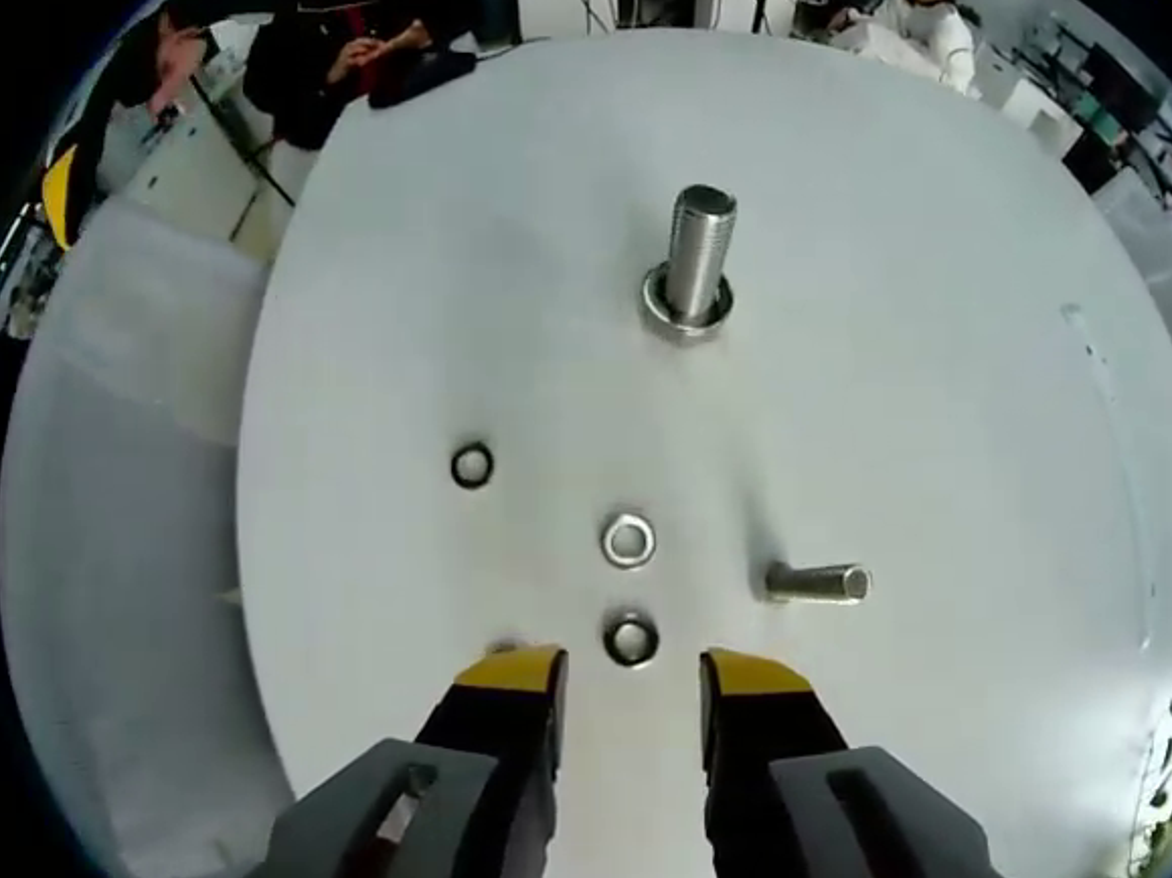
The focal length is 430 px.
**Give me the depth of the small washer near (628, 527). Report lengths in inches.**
Roughly 5.9in.

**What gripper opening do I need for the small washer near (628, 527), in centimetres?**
Roughly 1.8cm.

